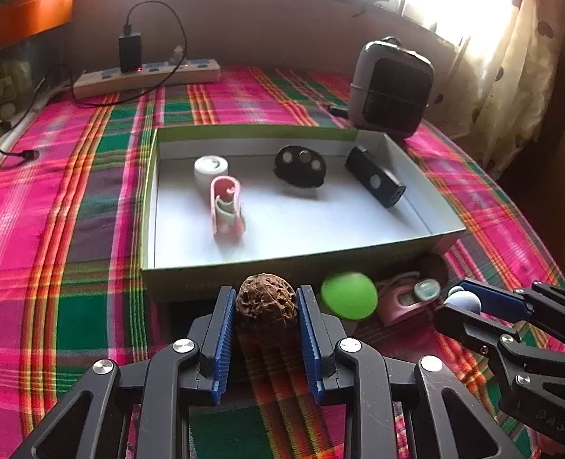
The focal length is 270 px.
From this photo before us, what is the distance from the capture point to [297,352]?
0.468 feet

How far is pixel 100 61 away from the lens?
15.60 inches

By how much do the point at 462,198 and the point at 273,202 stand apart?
26.4 centimetres

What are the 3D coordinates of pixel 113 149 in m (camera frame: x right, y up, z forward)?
(-0.173, 0.082, 0.230)

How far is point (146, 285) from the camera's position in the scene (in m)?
0.12

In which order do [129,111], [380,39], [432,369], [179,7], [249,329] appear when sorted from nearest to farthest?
1. [432,369]
2. [249,329]
3. [129,111]
4. [179,7]
5. [380,39]

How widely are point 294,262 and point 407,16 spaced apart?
0.78m

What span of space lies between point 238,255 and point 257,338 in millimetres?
78

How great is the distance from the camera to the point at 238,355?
0.441 ft

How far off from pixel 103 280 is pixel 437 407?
18.0cm

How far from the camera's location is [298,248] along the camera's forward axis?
0.19 meters

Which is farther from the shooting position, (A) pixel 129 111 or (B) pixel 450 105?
(B) pixel 450 105

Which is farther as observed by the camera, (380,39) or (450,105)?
(450,105)

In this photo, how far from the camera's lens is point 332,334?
0.288 feet

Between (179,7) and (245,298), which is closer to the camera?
(245,298)

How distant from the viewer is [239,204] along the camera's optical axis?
190 mm

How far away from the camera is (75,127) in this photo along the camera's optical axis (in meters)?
0.25

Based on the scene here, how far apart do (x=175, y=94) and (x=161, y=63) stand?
11.1 centimetres

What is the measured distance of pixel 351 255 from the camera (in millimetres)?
155

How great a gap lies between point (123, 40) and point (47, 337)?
1.405 ft

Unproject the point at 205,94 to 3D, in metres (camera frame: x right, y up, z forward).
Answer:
(-0.112, 0.201, 0.354)

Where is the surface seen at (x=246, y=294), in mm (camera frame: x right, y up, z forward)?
(-15, -27, 109)

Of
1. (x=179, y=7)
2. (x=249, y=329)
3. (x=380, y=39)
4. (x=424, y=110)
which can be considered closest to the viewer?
(x=249, y=329)
